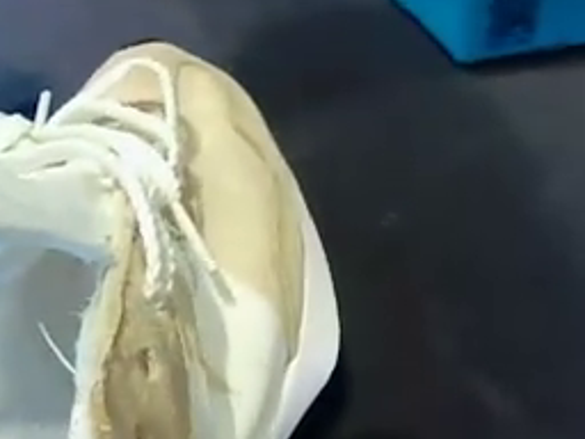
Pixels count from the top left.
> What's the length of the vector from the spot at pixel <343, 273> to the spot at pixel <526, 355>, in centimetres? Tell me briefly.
My estimate is 9.6 centimetres.
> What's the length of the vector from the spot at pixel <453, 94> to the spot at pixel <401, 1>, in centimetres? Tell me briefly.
My estimate is 10.4 centimetres.
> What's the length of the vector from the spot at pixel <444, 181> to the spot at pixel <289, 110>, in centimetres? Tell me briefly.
My estimate is 10.2 centimetres.
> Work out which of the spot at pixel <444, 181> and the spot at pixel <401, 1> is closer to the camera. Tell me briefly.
Looks like the spot at pixel <444, 181>.
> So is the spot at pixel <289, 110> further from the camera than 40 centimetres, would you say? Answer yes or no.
no
